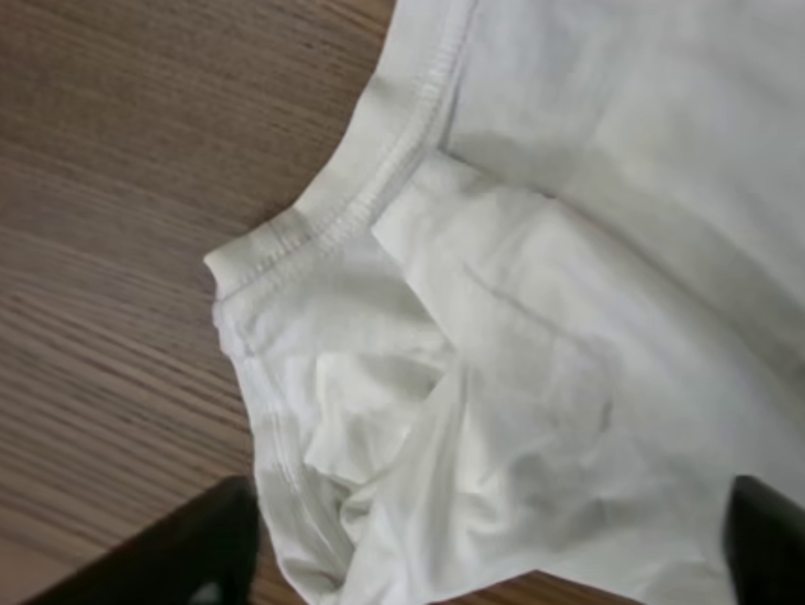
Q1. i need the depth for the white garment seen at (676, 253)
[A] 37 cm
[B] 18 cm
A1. B

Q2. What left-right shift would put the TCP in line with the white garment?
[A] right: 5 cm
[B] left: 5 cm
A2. A

